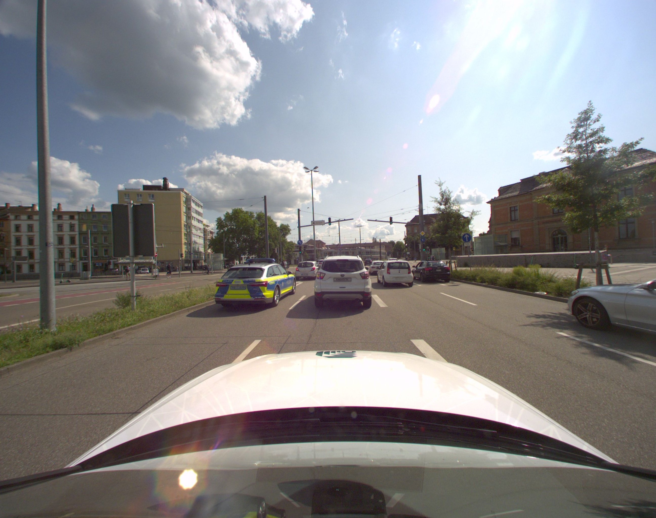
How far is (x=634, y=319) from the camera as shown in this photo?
4459 mm

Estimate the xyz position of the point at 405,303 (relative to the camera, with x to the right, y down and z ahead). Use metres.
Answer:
(2.47, 1.55, 8.38)

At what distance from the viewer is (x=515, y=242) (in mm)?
45651

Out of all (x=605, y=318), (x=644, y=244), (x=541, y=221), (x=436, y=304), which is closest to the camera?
(x=605, y=318)

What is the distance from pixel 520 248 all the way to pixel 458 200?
3118 centimetres

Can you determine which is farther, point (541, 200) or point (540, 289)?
point (540, 289)

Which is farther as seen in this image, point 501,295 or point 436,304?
point 501,295

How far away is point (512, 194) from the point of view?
41783 mm

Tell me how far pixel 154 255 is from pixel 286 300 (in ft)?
14.4

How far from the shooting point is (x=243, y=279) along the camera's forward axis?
720cm

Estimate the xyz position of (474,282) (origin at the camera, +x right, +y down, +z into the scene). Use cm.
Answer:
(807, 141, 1398)

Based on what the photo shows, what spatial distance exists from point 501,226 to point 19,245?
112 metres

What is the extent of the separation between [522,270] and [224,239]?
263 feet

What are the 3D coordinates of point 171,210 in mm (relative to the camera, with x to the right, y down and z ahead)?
(-45889, -13289, 69906)

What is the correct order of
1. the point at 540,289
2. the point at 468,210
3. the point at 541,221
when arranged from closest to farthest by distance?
the point at 540,289 < the point at 468,210 < the point at 541,221

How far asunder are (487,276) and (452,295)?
5245 millimetres

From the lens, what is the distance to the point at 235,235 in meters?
78.5

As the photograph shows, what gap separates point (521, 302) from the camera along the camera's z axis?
324 inches

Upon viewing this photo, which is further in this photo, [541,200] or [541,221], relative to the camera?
[541,221]

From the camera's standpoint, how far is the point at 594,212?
7.84 m

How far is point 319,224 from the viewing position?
2736 cm

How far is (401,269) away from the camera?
517 inches

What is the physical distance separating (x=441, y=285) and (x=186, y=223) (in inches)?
3151
